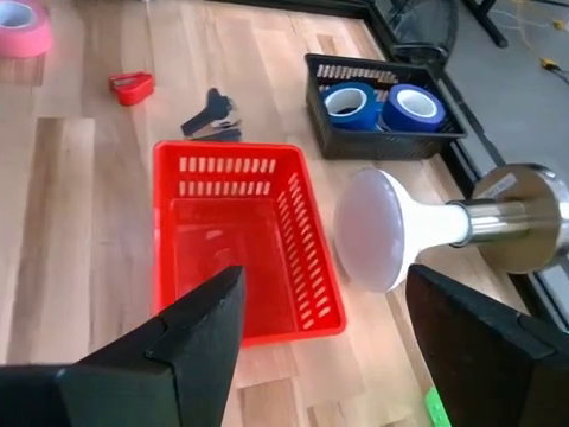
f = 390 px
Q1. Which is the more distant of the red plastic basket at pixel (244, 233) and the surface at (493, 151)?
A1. The surface at (493, 151)

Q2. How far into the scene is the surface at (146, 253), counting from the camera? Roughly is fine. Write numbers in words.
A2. Two hundred ninety-two millimetres

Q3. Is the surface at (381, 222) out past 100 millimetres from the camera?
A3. Yep

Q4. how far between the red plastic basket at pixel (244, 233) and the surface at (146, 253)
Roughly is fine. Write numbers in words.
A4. Seventy-eight millimetres

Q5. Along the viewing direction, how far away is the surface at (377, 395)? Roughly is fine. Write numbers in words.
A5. Two hundred seventy-four millimetres

